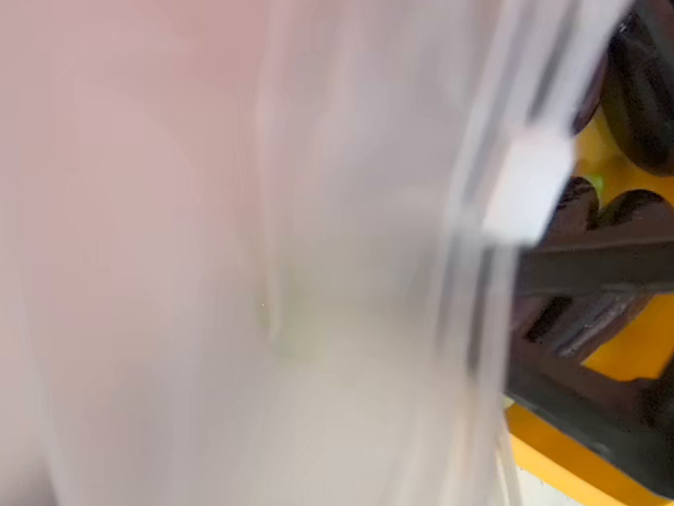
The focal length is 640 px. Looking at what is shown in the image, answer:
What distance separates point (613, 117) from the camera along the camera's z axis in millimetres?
360

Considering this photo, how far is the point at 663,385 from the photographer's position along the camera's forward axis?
147 millimetres

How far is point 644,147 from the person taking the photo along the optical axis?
35.6 cm

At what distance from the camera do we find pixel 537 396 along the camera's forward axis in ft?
0.497

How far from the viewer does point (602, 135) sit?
0.373 metres

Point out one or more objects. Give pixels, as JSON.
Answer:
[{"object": "zipper strip", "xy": [540, 112]}, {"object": "zip-top bag", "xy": [210, 214]}]

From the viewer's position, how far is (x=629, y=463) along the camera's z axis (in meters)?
0.149

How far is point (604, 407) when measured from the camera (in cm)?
14.8
